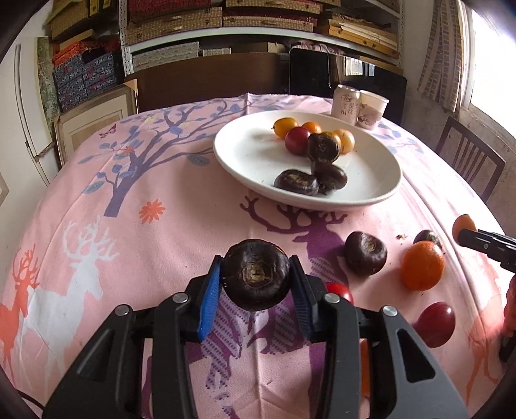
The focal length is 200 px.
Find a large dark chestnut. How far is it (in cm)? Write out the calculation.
Pixel: (255, 267)
Endpoints: (221, 276), (288, 274)
Apparent size = sqrt((288 - 221)**2 + (276 - 274)**2) = 67 px
Actual size ~ 3.7 cm
Depth = focal length * actual size / apparent size = 200 * 3.7 / 67 = 11.0 cm
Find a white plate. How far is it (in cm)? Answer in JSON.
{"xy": [248, 149], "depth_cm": 27.4}
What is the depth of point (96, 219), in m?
0.185
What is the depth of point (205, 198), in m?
0.211
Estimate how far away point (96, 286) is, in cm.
13.0
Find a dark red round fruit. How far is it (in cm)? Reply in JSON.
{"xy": [296, 140], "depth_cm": 24.8}
